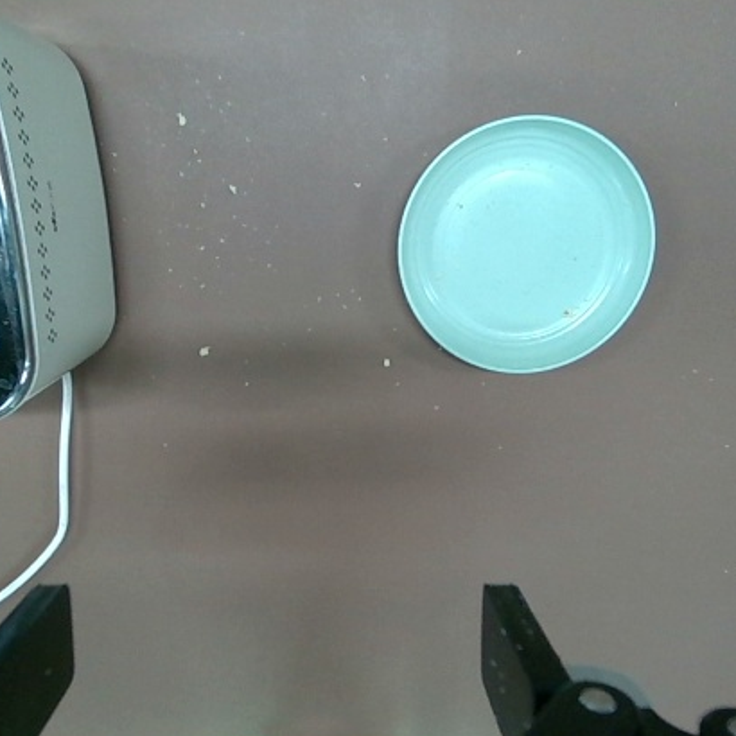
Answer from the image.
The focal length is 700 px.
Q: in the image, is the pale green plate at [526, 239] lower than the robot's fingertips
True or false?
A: false
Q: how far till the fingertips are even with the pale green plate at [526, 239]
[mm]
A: 399 millimetres
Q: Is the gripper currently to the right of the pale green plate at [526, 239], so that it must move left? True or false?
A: false
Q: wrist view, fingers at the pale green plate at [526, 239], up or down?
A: up
